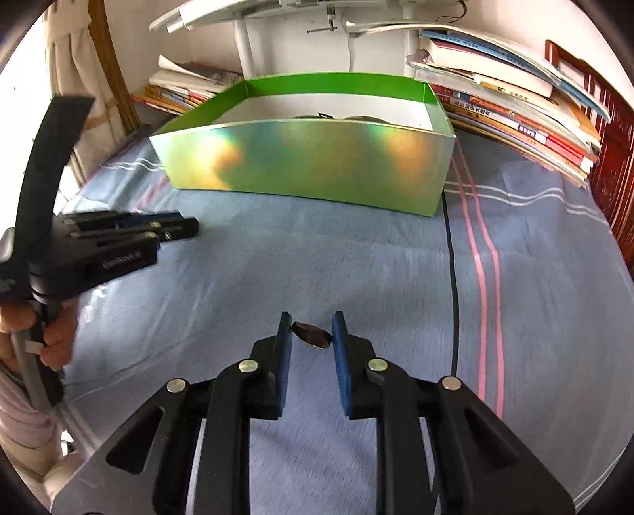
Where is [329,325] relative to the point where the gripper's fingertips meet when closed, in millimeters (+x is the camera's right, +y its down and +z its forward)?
(8, 2, 8)

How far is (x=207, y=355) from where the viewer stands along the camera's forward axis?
13.0 centimetres

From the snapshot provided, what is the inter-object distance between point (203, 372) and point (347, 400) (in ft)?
0.32

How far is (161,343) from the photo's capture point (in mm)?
136

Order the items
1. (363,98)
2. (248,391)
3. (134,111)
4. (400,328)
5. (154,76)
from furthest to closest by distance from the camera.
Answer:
(134,111) > (154,76) > (363,98) > (400,328) > (248,391)

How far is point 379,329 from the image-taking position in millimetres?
131

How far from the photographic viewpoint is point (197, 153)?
193mm

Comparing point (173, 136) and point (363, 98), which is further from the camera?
point (363, 98)

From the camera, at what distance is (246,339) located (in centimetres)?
13.6

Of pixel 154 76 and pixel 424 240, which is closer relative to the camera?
pixel 424 240

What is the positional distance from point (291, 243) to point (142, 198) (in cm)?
23.0

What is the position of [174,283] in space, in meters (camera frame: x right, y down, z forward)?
(-0.108, 0.020, 0.167)

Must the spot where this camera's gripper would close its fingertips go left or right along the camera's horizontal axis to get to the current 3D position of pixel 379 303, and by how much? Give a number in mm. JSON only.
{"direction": "right", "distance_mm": 38}

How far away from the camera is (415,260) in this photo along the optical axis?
15.7cm

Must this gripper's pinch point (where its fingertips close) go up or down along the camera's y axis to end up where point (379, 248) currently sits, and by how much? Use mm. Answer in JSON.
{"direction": "up", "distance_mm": 43}

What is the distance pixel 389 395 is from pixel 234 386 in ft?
0.15

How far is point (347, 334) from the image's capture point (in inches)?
3.90

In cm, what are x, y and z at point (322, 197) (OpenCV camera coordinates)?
(0.7, -5.0, 19.9)

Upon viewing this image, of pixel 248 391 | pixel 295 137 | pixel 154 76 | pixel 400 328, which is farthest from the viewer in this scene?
pixel 154 76

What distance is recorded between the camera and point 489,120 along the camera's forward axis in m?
0.23

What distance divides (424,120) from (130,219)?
33.0 cm

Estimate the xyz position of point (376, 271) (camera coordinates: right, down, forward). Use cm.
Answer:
(4.1, 0.9, 15.5)

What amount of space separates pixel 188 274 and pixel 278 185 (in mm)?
105

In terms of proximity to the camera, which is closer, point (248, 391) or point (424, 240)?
point (248, 391)

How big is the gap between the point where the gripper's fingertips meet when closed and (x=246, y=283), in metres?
0.06

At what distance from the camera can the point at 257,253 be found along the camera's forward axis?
0.576 feet

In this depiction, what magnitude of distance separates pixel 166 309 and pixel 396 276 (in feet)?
0.54
